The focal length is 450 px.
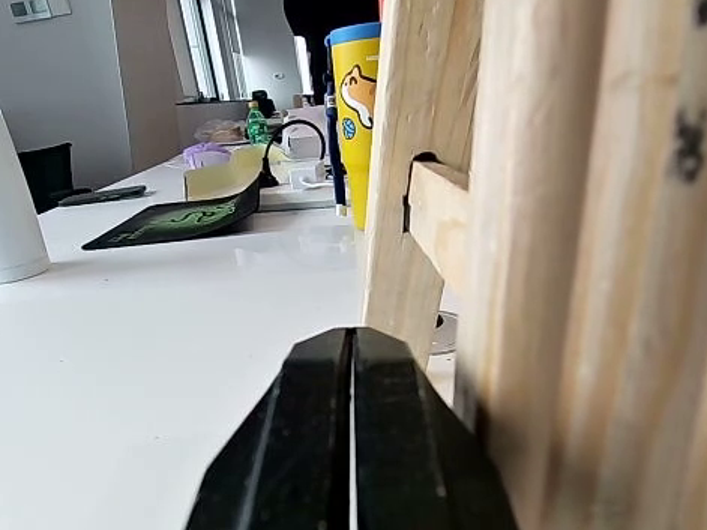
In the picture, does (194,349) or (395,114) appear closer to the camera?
(395,114)

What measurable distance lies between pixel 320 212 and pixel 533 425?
61.1 cm

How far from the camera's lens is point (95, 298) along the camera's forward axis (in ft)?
1.34

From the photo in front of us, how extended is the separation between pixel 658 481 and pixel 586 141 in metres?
0.05

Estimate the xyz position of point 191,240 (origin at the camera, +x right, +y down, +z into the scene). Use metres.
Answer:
(-0.205, -0.029, 0.575)

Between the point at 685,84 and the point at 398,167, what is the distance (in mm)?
120

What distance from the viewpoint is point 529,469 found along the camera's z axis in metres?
0.07

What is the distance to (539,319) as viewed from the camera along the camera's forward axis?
64 millimetres

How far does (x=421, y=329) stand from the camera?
0.20 m

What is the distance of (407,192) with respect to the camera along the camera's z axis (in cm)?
17.5

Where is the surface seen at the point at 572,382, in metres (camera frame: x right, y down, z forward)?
(0.032, 0.017, 0.065)

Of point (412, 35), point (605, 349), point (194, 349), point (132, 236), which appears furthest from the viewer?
point (132, 236)

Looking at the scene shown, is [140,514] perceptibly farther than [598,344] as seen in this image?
Yes

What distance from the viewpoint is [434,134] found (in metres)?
0.17

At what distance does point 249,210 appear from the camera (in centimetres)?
60.0

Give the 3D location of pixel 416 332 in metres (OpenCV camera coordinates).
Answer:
(0.028, 0.030, 0.198)

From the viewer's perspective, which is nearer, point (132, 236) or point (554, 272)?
point (554, 272)

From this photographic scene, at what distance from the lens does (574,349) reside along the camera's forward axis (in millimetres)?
64

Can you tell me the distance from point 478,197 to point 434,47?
10.7cm

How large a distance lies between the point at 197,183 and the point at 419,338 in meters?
0.76

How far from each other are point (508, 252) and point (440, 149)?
0.11 m

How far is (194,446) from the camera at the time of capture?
0.20m

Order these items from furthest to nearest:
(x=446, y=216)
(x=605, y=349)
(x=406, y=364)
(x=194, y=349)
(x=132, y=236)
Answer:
(x=132, y=236) > (x=194, y=349) > (x=446, y=216) > (x=406, y=364) > (x=605, y=349)
